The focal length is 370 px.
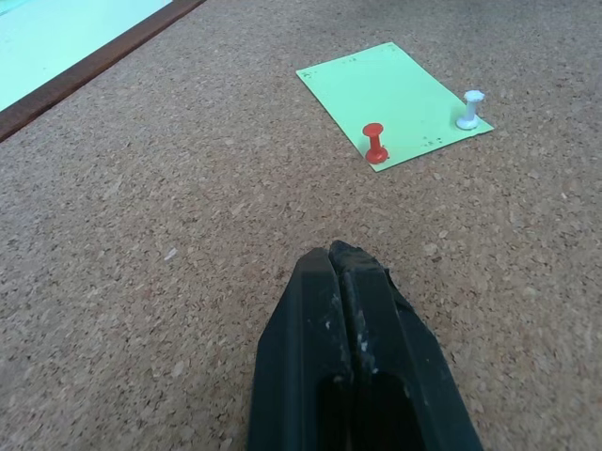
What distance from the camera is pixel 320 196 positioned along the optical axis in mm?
123

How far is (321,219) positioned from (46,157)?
0.386 feet

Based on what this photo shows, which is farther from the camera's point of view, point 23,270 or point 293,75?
point 293,75

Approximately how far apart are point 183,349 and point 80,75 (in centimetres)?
16.4

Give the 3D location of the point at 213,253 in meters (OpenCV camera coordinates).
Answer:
(-0.027, 0.007, 0.112)

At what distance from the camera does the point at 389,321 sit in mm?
62

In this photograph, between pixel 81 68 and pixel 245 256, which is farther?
pixel 81 68

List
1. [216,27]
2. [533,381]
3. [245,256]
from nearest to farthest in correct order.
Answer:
1. [533,381]
2. [245,256]
3. [216,27]

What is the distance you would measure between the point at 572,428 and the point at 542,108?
116 mm

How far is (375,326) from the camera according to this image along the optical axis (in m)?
0.061

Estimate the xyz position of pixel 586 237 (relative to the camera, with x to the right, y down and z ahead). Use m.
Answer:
(0.082, 0.002, 0.105)

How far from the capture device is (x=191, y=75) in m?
0.179

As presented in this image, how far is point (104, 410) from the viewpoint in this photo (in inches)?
3.43

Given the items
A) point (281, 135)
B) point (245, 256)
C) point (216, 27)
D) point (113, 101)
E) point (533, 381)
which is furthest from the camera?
point (216, 27)

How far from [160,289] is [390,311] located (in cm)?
7.0

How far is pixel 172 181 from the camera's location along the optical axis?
0.437 feet

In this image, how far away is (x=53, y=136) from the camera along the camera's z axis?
0.158m

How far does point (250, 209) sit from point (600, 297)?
0.329 feet

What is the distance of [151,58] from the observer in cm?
19.4

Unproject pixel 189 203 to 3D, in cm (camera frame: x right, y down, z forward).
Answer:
(-3.8, -0.9, 12.6)

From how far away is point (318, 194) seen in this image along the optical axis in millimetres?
124

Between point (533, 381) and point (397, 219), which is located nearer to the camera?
point (533, 381)

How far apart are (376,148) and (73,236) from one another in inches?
4.17
